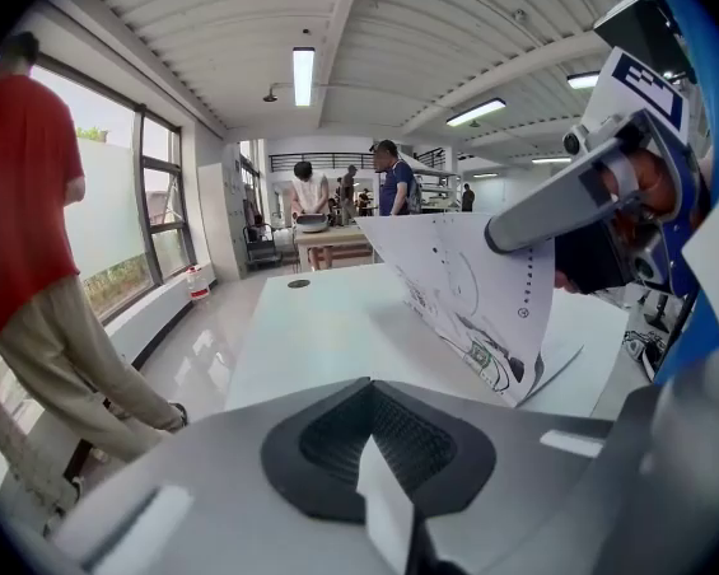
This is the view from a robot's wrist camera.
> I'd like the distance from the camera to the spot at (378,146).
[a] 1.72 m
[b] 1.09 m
[a]
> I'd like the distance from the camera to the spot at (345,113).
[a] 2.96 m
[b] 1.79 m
[a]
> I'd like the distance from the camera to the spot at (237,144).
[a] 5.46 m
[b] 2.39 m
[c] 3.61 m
[c]
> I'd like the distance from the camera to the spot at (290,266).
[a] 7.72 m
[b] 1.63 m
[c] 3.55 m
[c]
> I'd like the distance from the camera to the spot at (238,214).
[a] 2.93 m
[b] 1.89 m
[a]
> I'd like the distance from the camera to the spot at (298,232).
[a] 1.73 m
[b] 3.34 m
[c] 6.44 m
[a]
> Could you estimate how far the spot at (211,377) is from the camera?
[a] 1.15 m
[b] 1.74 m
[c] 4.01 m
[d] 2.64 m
[a]
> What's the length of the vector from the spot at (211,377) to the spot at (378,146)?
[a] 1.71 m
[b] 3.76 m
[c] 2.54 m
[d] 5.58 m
[c]
